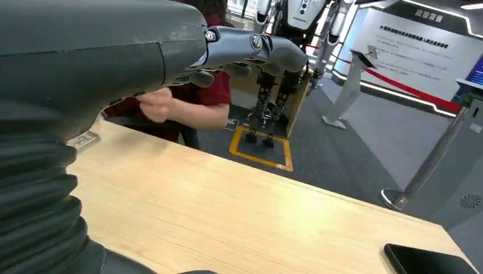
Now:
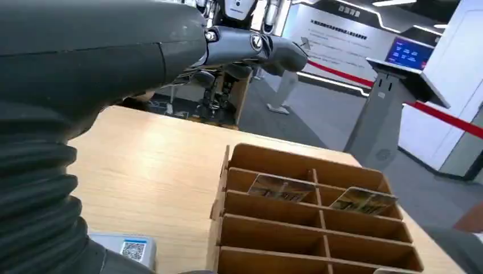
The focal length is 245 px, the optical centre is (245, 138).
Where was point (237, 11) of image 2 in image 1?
[300, 20]
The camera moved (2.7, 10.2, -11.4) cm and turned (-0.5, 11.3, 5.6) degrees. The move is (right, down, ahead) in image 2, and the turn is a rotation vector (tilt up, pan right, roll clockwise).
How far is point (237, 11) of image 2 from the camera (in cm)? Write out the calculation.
Match in image 1: (300, 20)
Lens distortion: small
Without the rotation = (300, 20) rotated by (0.5, -11.3, -5.6) degrees = (239, 17)
Shift in y = 17 - 11 = 6 px, too small to triangulate
Depth ≈ 178.9 cm
